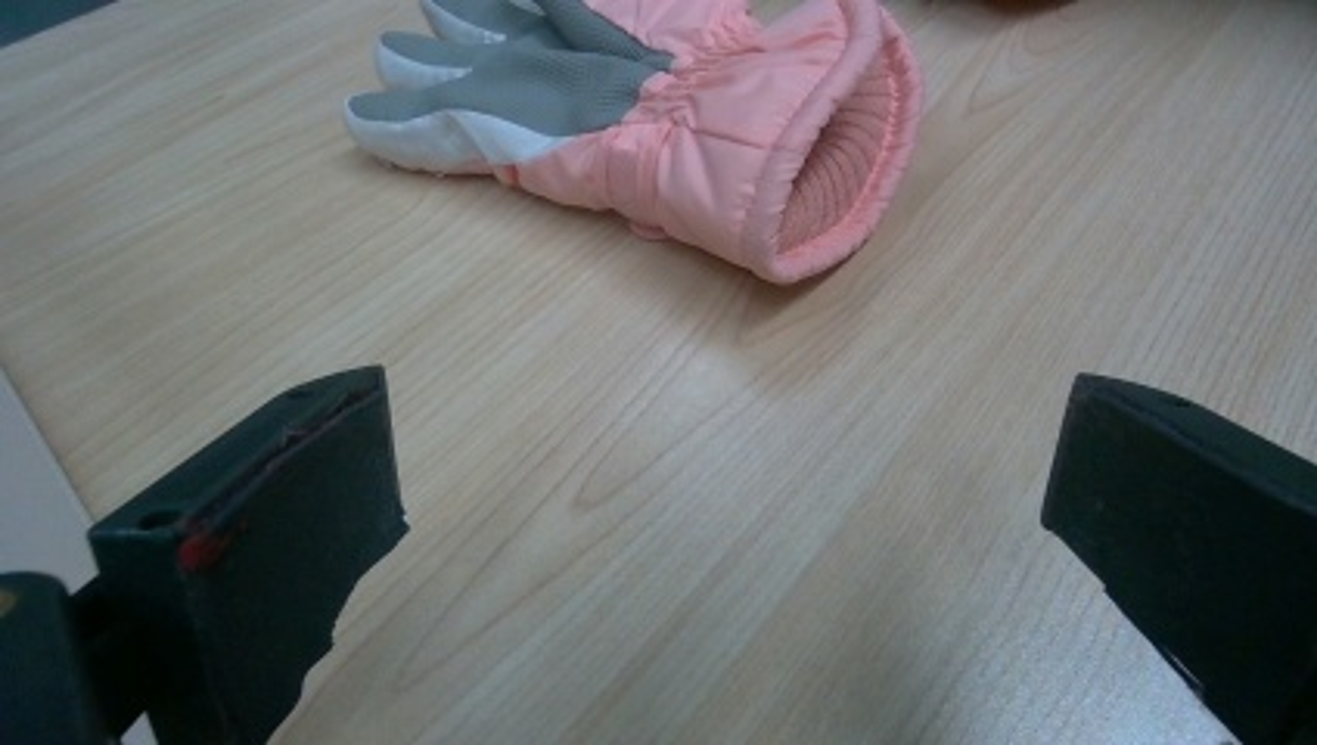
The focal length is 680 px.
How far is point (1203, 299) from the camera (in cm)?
16.8
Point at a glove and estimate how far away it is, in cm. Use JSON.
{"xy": [688, 116], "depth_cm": 17.8}
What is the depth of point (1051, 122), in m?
0.222
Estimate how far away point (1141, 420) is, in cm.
7.4
